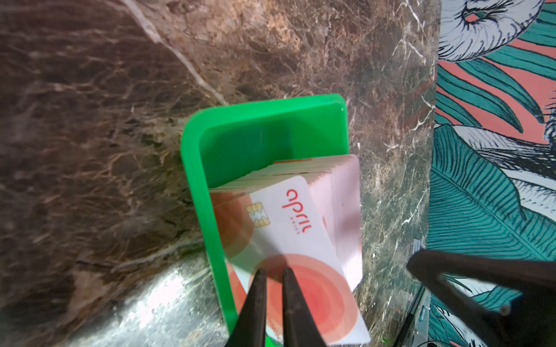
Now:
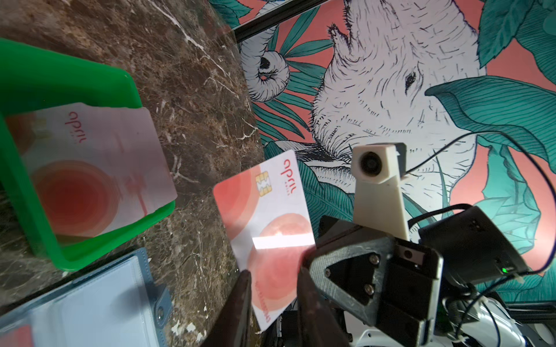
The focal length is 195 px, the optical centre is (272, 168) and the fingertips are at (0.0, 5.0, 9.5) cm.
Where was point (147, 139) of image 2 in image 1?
[352, 208]
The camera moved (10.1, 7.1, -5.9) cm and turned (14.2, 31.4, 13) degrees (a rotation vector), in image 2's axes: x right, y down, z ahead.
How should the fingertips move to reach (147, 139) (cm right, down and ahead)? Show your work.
Same point in image 1: (352, 208)
Lens distortion: small
Without the rotation = (352, 208) rotated by (-14.2, -31.4, -13) degrees = (255, 250)
Disparity in y = 250 - 139 = 111 px
Pixels from centre = 250 - 168 = 82 px
Depth = (focal length * move down - pixels from centre * move ahead) / disparity = (195 * 7.1 - 82 * (-5.9)) / 111 = (1384.5 - (-483.8)) / 111 = 1868.3 / 111 = 16.8 cm
Right of the camera = (x - centre x) * depth / focal length = (147 - 272) * 16.8 / 195 = -10.8 cm
Down from the camera = (y - centre y) * depth / focal length = (139 - 168) * 16.8 / 195 = -2.5 cm
Offset = (right, down, depth) - fingertips = (-10.8, -2.5, 16.8) - (0.0, 5.0, 9.5) = (-10.8, -7.5, 7.3) cm
If I closed now, would that point be between the fingertips? no
